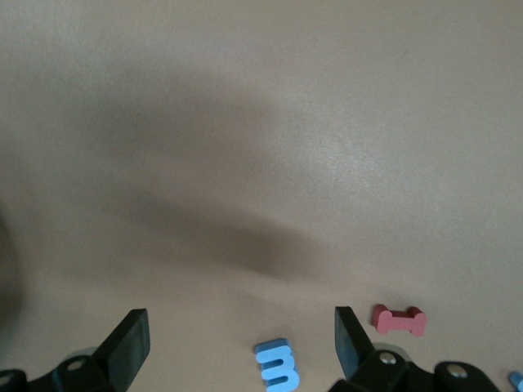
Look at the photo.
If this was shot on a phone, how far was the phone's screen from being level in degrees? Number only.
11
